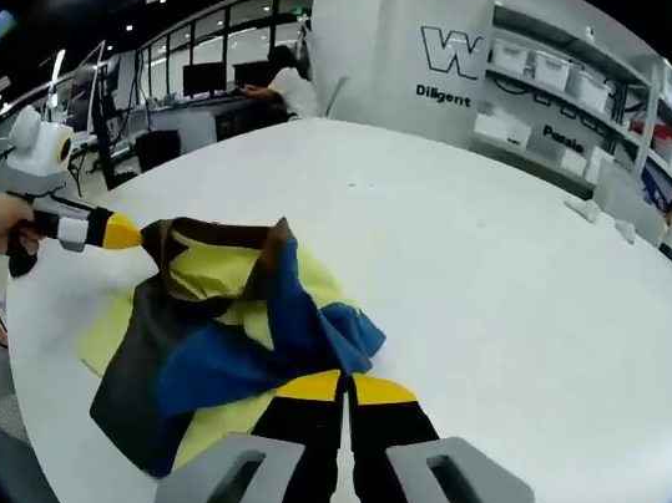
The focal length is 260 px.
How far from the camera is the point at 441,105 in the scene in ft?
6.737

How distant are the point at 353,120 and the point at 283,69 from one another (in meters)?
0.926

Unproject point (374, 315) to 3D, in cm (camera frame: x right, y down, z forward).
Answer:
(3.4, 5.7, 22.8)

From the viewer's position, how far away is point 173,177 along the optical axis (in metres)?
0.467

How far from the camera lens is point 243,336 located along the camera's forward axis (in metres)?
0.179

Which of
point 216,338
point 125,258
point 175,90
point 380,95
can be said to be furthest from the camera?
point 175,90

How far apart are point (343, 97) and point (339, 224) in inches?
90.83

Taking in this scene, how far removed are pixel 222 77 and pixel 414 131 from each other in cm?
213.7

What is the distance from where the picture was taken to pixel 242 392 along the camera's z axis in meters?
0.148

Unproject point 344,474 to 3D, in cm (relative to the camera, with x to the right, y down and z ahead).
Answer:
(0.5, 14.0, 12.0)

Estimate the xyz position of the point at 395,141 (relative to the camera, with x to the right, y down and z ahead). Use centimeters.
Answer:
(18.9, -35.1, 77.2)

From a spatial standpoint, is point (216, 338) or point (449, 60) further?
point (449, 60)

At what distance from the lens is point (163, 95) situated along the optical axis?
3.912 m

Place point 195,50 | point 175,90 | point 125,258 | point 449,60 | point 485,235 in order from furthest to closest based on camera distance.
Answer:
point 175,90
point 195,50
point 449,60
point 485,235
point 125,258

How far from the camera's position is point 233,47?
9.635 feet

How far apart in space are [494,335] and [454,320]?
0.148 ft

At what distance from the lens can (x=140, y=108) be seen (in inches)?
131.13

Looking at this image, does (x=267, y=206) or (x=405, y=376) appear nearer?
(x=405, y=376)

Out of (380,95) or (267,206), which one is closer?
(267,206)

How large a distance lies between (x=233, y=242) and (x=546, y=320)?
1.087ft

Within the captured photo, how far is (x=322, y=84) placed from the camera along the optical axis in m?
2.098

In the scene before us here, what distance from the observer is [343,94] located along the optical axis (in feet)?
7.049

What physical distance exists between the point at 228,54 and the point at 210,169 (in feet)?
13.552
